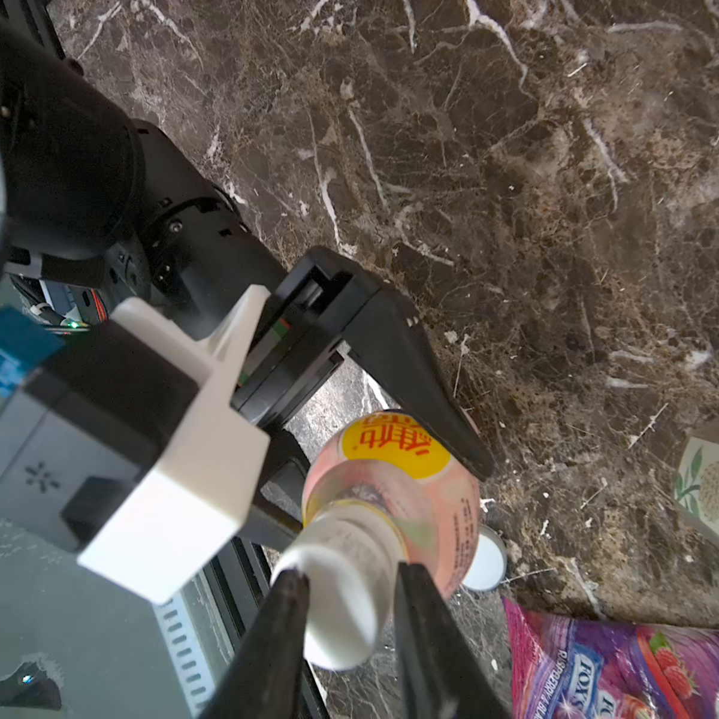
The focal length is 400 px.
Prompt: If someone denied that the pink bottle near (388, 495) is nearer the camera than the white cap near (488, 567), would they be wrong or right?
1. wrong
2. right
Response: 1. wrong

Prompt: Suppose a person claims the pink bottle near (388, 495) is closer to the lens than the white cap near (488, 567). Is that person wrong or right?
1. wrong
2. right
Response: 2. right

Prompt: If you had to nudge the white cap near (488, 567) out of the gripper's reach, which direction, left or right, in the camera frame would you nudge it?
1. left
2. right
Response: 2. right

